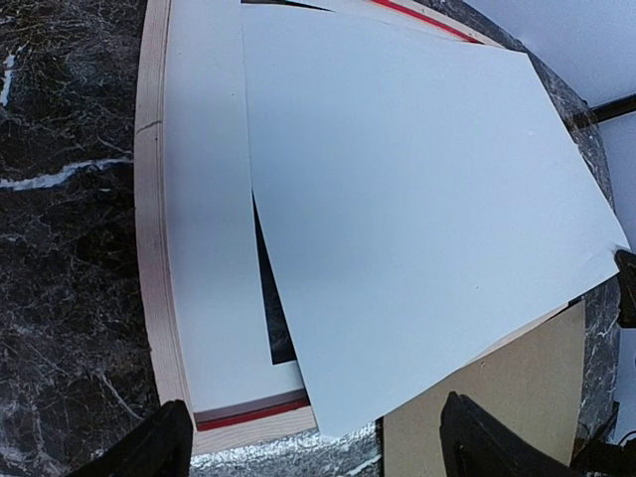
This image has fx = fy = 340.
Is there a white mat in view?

yes

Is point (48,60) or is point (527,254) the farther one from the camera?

point (527,254)

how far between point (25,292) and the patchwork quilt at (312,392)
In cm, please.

patchwork quilt not found

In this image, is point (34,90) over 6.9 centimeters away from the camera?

yes

